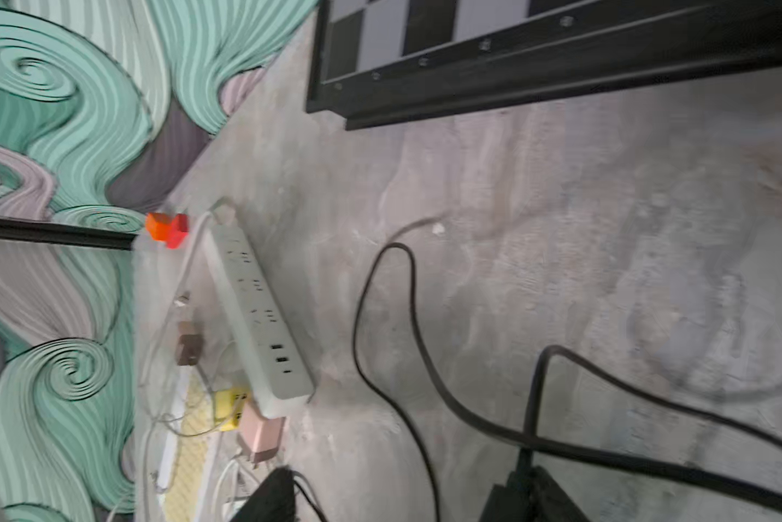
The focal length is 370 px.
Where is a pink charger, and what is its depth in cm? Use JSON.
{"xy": [259, 434], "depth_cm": 35.3}
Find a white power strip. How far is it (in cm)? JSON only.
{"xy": [257, 318], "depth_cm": 35.3}
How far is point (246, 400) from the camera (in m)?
0.375
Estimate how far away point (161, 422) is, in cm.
63.4
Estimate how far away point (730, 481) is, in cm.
14.7
